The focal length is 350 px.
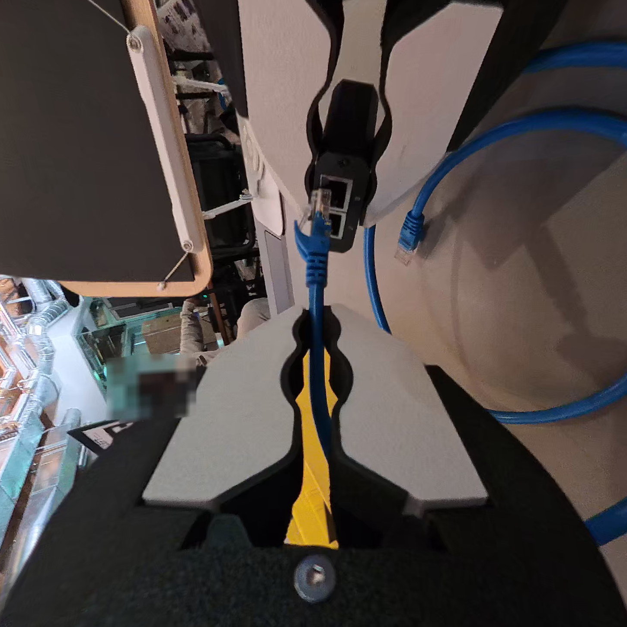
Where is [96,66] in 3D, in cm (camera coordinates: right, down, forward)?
(-21.3, -23.9, 36.7)

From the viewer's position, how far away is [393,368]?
93 mm

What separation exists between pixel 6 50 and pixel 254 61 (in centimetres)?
43.5

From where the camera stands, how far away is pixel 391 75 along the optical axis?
4.32 inches

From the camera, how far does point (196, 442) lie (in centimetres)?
7.2

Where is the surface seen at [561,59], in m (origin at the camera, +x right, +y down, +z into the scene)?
(0.088, -0.089, 0.129)

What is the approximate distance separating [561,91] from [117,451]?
0.19m

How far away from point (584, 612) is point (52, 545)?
0.265 ft

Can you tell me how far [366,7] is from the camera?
0.23m

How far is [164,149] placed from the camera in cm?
38.1

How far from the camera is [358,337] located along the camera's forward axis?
0.345 feet

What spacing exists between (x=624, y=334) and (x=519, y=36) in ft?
0.37

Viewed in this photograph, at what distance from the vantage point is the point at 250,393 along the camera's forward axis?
0.279 feet

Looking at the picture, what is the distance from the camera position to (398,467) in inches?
2.60

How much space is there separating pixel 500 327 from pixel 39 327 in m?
5.64

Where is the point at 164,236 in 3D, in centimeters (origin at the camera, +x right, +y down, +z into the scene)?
(-18.0, -8.9, 43.7)

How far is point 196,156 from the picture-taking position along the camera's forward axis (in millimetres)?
1612

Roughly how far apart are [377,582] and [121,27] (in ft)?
1.52
